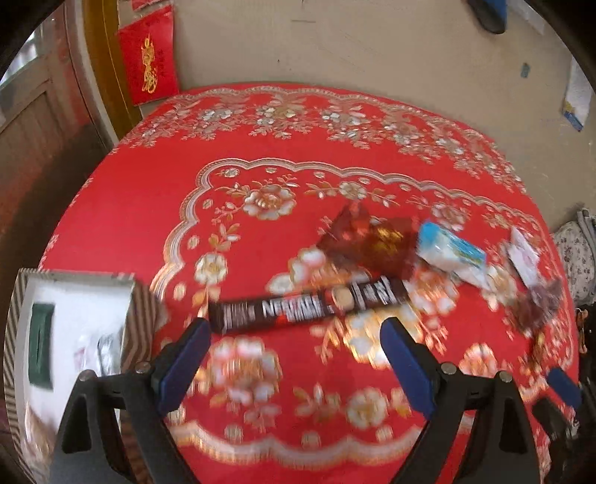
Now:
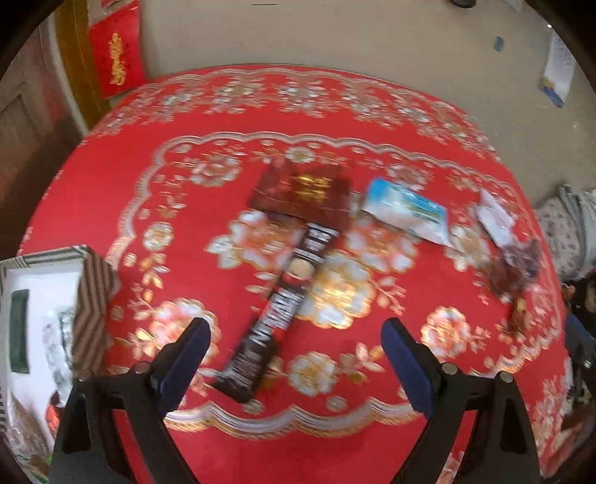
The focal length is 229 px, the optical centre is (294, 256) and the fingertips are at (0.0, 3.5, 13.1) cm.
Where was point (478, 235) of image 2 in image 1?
[508, 274]
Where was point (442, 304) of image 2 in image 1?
[476, 342]
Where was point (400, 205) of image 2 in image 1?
[449, 250]
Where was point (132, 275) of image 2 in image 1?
[182, 308]
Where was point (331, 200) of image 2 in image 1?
[401, 253]
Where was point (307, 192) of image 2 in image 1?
[382, 246]
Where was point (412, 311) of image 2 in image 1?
[452, 349]
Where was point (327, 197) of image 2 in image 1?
[398, 251]
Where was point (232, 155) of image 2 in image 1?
[284, 185]
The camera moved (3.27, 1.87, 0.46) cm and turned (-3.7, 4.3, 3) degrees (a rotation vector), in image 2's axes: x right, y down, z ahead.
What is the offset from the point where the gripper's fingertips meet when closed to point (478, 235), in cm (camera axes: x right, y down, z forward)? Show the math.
Match in image 1: (508, 274)
Lens distortion: too large to triangulate
Estimated depth ~ 19.3 cm
Right of the camera ~ 20.5 cm
Down from the camera ~ -2.3 cm
Offset = (right, down, depth) - fingertips = (20.5, -2.3, 19.3) - (0.0, 3.5, 13.1) = (20.5, -5.8, 6.2) cm
If I closed now, would that point be between the fingertips? no
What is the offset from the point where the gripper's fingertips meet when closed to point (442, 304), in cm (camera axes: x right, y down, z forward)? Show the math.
Match in image 1: (476, 342)
Lens distortion: too large to triangulate
Estimated depth ~ 15.5 cm
Right of the camera ~ 12.0 cm
Down from the camera ~ 3.9 cm
Offset = (right, down, depth) - fingertips = (12.0, 3.9, 15.5) - (0.0, 3.5, 13.1) = (12.0, 0.4, 2.4) cm
If I closed now, would that point be between the fingertips? no
